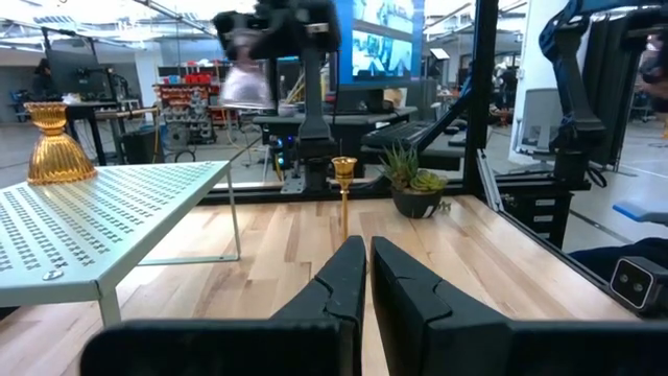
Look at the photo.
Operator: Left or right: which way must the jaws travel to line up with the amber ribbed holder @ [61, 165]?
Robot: left
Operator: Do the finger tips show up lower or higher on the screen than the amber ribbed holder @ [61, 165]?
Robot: lower
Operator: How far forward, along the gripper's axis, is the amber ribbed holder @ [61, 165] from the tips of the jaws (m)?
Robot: 0.263 m
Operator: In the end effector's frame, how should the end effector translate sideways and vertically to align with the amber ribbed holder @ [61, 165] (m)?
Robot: 0.319 m left and 0.046 m down
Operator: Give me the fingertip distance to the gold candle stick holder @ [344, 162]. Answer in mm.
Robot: 303 mm
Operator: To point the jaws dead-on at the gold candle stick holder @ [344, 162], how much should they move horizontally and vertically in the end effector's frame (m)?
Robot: 0.002 m left and 0.052 m down
